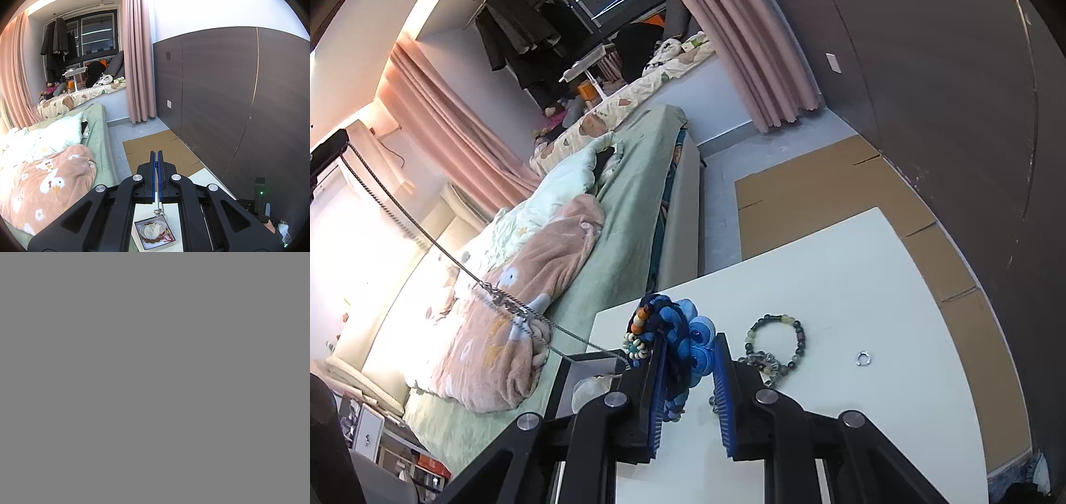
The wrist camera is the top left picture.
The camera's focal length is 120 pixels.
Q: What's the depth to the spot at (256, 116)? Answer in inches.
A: Roughly 20.3 in.
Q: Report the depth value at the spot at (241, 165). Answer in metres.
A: Roughly 0.667 m.
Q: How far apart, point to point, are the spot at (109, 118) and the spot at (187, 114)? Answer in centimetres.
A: Roughly 118.8 cm.
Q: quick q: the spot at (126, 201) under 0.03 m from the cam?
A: No.
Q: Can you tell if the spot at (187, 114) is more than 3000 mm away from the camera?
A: No.
